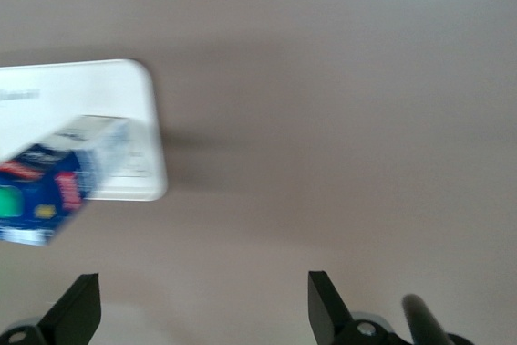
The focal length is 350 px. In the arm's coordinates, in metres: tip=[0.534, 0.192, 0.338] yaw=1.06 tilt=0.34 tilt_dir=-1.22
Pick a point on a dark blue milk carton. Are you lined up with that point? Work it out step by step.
Dark blue milk carton: pixel (34, 191)
Where the gripper would land: (273, 104)
Gap right in the image ≈ -0.207 m
Gap up in the image ≈ -0.042 m
Image right, in the arm's axes = (cos(yaw), sin(yaw)) = (cos(1.06), sin(1.06)) = (0.489, 0.872)
Image up, in the arm's axes = (-sin(yaw), cos(yaw)) = (-0.872, 0.489)
Move = gap right × image right + gap up × image up = -0.207 × (0.489, 0.872) + (-0.042) × (-0.872, 0.489) = (-0.065, -0.201) m
Target = tip + move = (0.534, 0.192) + (-0.065, -0.201) = (0.469, -0.009) m
Distance to move = √((-0.065)² + (-0.201)²) = 0.211 m
Lined up (within 0.02 m)? 0.211 ≥ 0.02, so no
